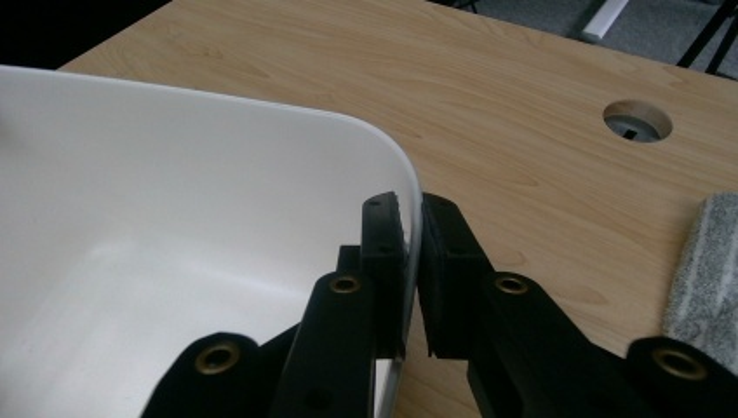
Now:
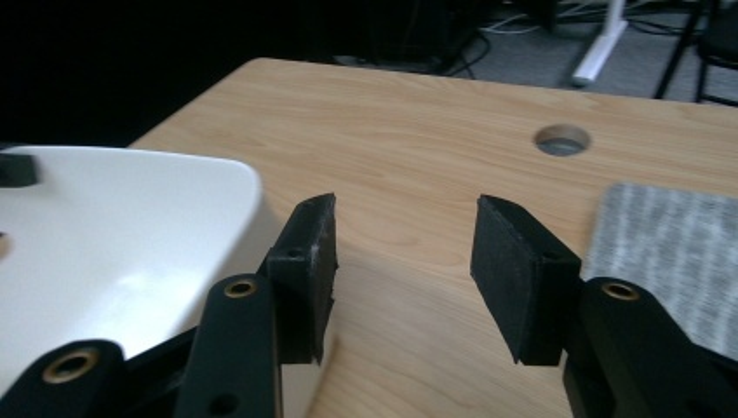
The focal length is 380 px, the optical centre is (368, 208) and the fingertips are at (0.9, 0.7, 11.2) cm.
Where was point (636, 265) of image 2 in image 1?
out of view
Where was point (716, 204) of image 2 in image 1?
out of view
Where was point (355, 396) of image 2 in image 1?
out of view
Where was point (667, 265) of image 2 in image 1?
out of view
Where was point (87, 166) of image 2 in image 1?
[47, 98]
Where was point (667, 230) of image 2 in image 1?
out of view
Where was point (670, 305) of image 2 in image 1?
out of view
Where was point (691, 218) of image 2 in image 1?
out of view
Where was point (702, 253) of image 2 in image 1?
out of view
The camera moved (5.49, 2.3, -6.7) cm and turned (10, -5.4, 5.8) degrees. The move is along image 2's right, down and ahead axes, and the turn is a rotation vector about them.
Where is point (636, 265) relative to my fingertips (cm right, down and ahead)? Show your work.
Same point in image 1: out of view, so can't triangulate
Depth ≈ 23.4 cm
Right of the camera ≈ 16.7 cm
Down from the camera ≈ 3.6 cm
From the fingertips = (right, down, depth) - fingertips = (16.7, 3.6, 23.4) - (0.9, 0.7, 11.2) = (15.8, 2.9, 12.2) cm
Would the fingertips close on that exact spot? no
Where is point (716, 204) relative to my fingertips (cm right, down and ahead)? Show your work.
Same point in image 1: out of view, so can't triangulate
Depth ≈ 24.4 cm
Right of the camera ≈ 22.6 cm
Down from the camera ≈ -0.3 cm
From the fingertips = (right, down, depth) - fingertips = (22.6, -0.3, 24.4) - (0.9, 0.7, 11.2) = (21.7, -1.0, 13.2) cm
Would the fingertips close on that exact spot? no
